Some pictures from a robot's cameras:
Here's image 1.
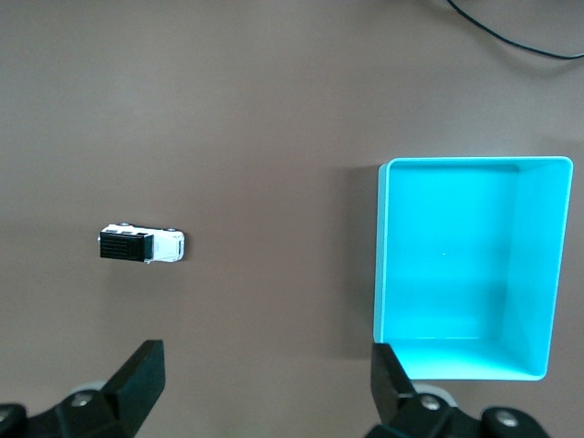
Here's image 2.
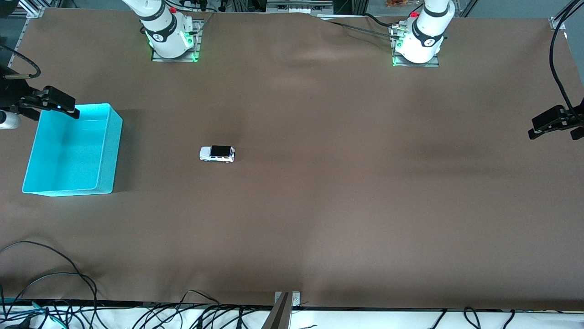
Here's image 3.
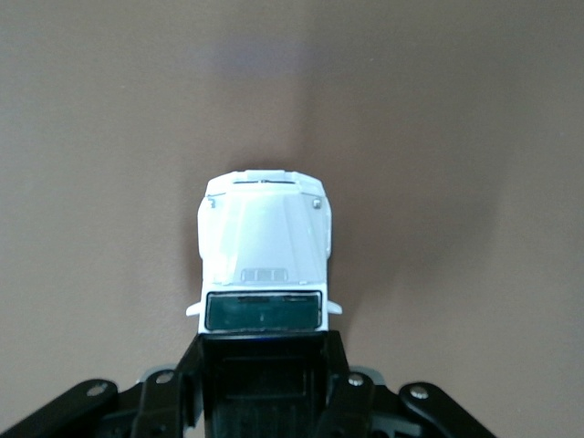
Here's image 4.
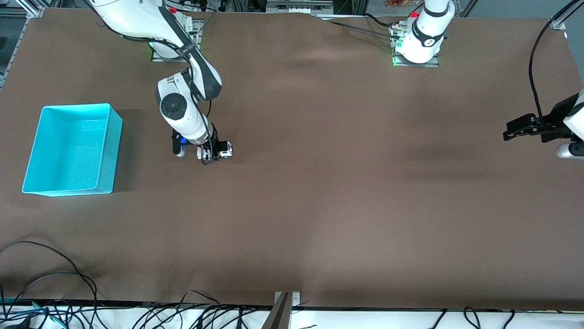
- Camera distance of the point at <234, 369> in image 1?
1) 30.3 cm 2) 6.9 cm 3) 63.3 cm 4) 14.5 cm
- 3) 63.3 cm
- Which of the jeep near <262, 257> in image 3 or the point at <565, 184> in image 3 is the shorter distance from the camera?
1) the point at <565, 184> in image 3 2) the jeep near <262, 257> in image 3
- 2) the jeep near <262, 257> in image 3
